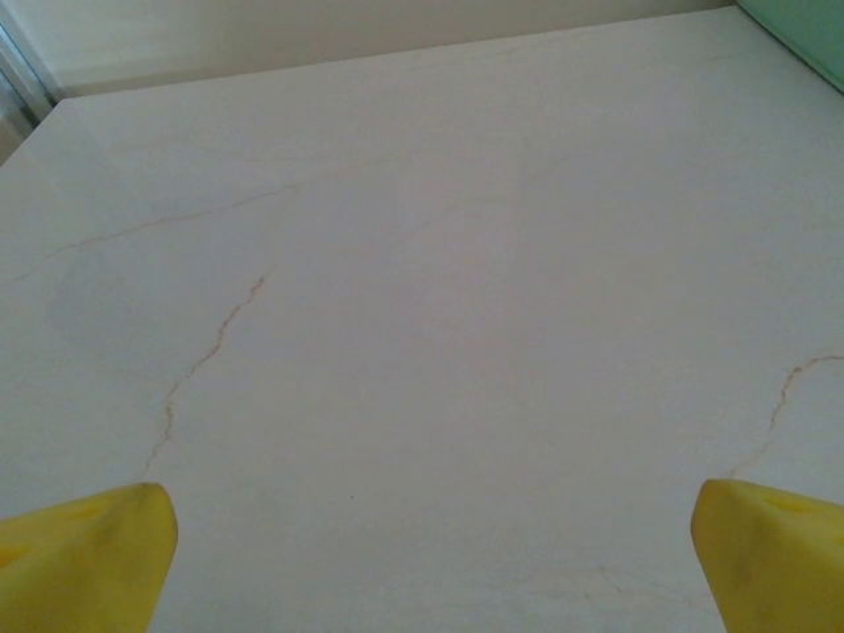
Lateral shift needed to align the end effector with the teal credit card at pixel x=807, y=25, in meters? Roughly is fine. right by 0.21
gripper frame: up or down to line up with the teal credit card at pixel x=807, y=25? up
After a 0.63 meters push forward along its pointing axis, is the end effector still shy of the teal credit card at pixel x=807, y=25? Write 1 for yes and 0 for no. 0
